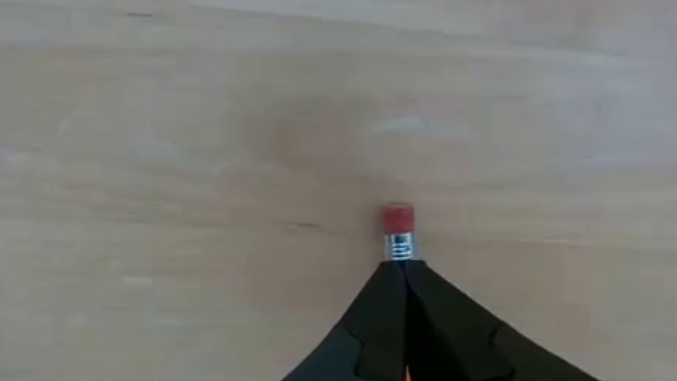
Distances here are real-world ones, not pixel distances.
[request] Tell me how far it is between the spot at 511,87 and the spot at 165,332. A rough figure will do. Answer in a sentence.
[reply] The distance of the spot at 511,87 from the spot at 165,332 is about 10 cm.
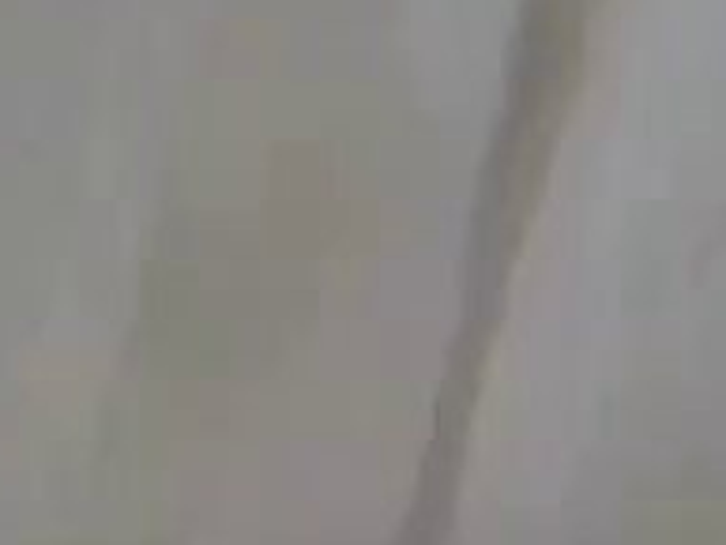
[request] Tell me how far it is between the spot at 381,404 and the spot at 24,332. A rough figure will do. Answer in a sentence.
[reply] The distance of the spot at 381,404 from the spot at 24,332 is about 5 cm.
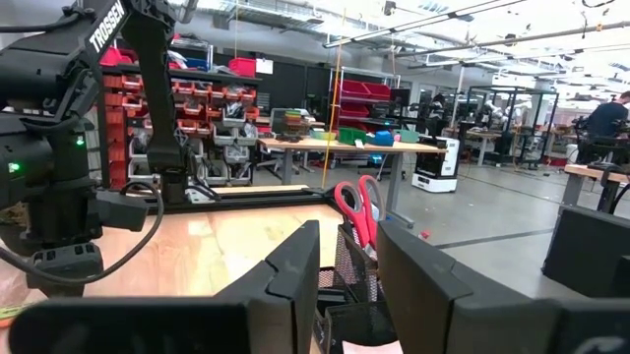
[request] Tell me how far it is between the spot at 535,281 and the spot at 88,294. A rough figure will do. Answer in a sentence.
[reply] The distance of the spot at 535,281 from the spot at 88,294 is about 271 cm.
